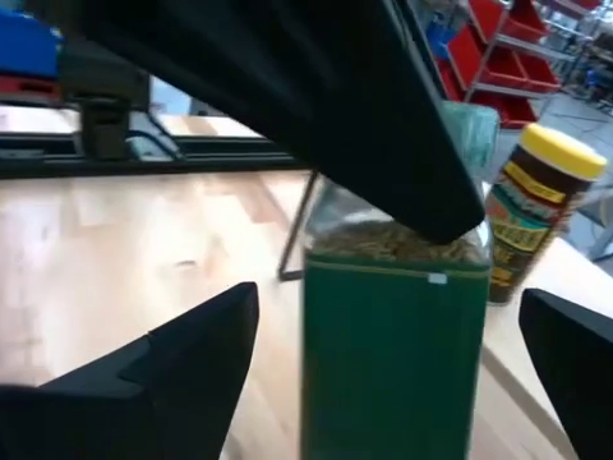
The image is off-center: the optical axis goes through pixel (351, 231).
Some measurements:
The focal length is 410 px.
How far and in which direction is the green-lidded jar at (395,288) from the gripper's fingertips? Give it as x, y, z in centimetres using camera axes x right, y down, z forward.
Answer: (-0.1, -0.6, -1.6)
